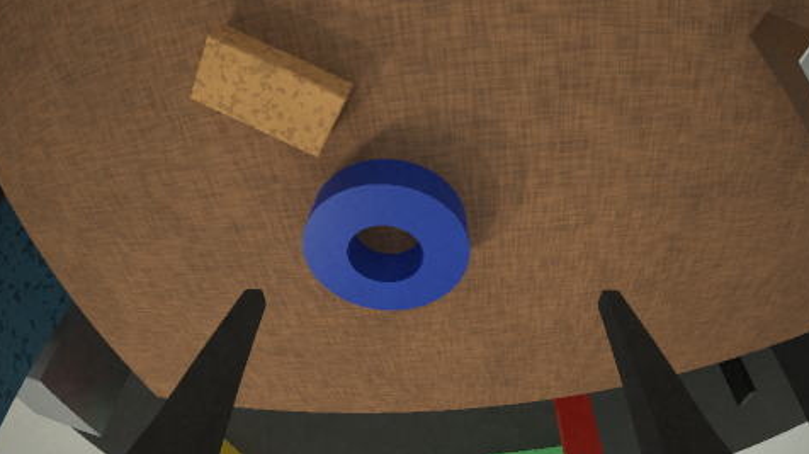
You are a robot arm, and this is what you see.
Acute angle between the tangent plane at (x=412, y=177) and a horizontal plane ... 90°
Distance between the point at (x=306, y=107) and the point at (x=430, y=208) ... 59 millimetres
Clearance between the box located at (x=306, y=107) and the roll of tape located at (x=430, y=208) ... 15 millimetres
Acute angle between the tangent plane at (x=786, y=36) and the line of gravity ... 0°
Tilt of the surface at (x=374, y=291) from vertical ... 90°
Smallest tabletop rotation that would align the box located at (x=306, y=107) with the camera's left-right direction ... 28°
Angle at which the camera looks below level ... 52°
